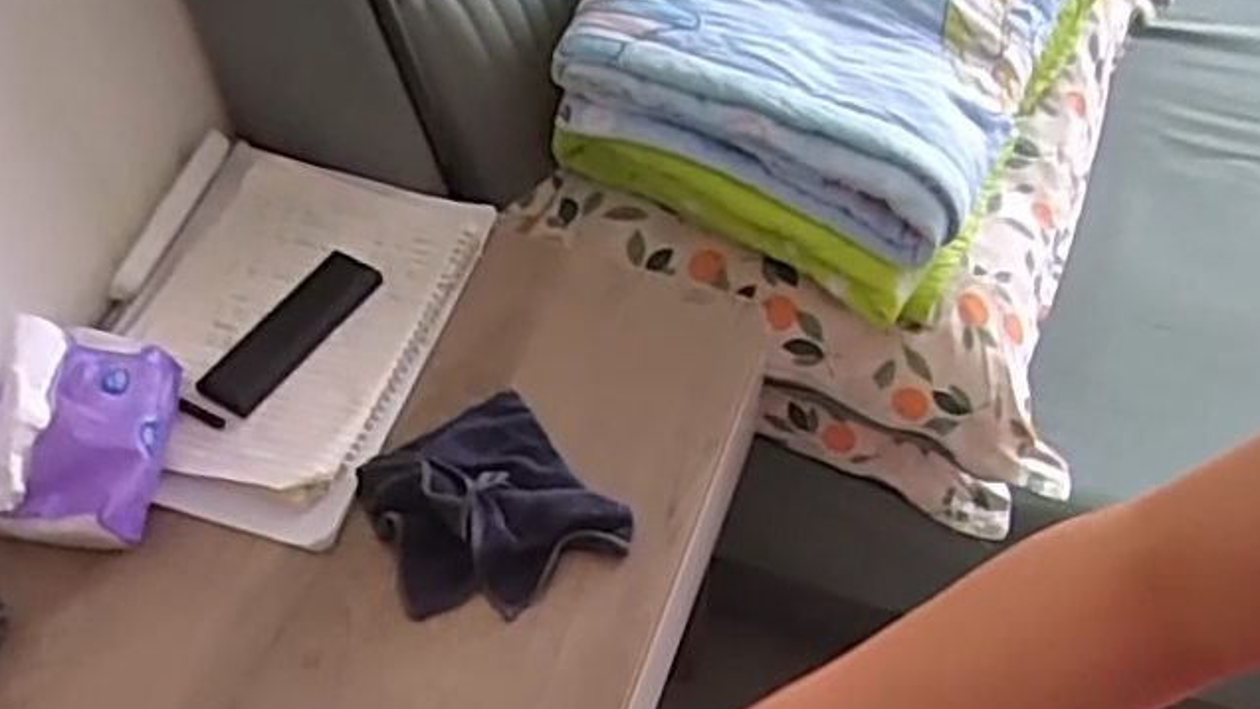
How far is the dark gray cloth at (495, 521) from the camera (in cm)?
74.2
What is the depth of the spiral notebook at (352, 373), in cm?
81.2
